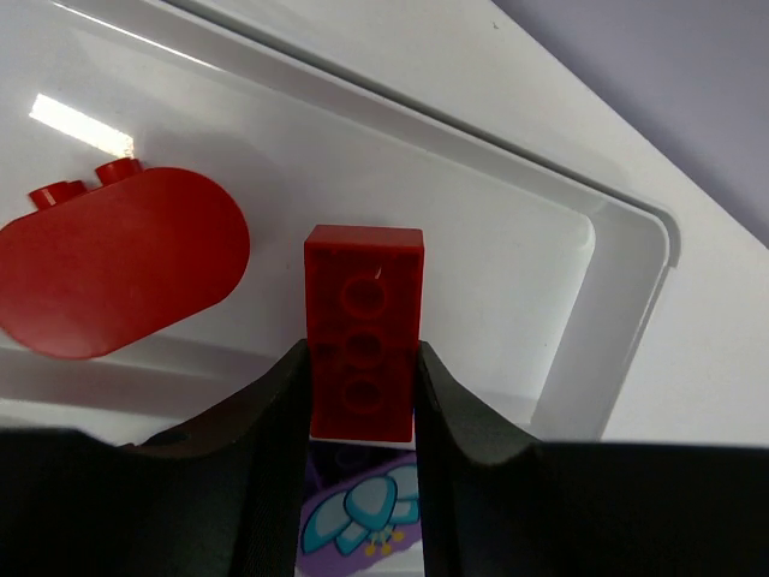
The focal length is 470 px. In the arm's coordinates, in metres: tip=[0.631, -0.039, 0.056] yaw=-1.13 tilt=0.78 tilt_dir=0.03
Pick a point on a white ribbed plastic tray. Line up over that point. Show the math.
White ribbed plastic tray: at (546, 267)
Where the gripper would land: (364, 347)
Offset right in the picture ≈ 0.090 m
Offset up in the picture ≈ 0.020 m
Picture right, in the arm's axes = (cos(yaw), sin(yaw)) = (cos(-1.13), sin(-1.13)) = (0.427, -0.904)
Picture up, in the arm's axes = (-sin(yaw), cos(yaw)) = (0.904, 0.427)
Move = offset right * picture right + offset up * picture up = 0.090 * (0.427, -0.904) + 0.020 * (0.904, 0.427) = (0.057, -0.073) m
New position = tip + move = (0.631, -0.039) + (0.057, -0.073) = (0.688, -0.112) m
Distance to move = sqrt(0.057^2 + (-0.073)^2) = 0.093 m
Lined up already (within 0.02 m)? 0.093 >= 0.02, so no
